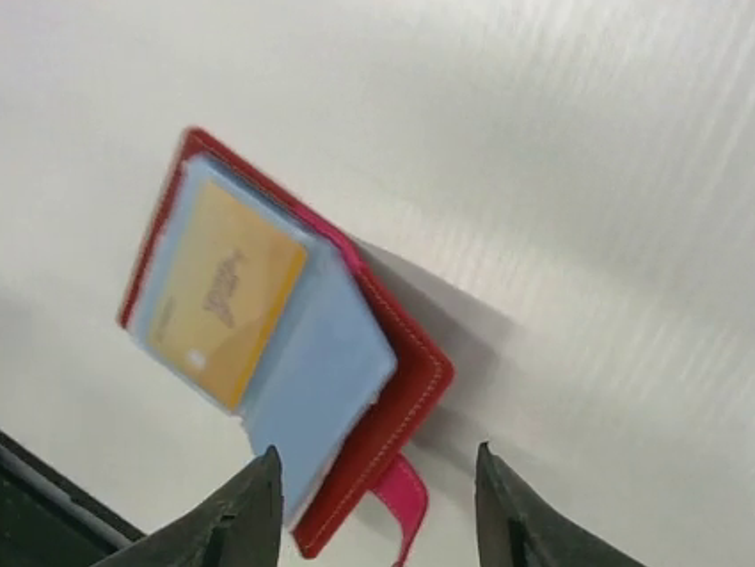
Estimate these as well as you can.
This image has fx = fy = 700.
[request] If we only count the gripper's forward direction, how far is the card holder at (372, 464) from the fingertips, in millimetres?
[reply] 58
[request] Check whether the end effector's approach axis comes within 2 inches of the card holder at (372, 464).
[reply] no
